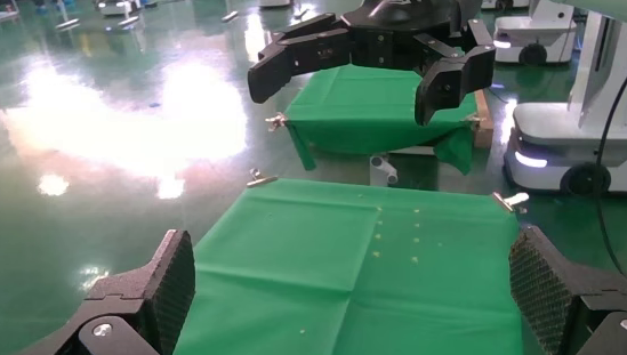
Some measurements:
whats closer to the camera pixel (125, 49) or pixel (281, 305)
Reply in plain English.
Pixel (281, 305).
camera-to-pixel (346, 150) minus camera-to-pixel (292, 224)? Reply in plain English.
0.57 metres, approximately.
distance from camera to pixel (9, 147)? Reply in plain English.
I'd say 3.04 metres.
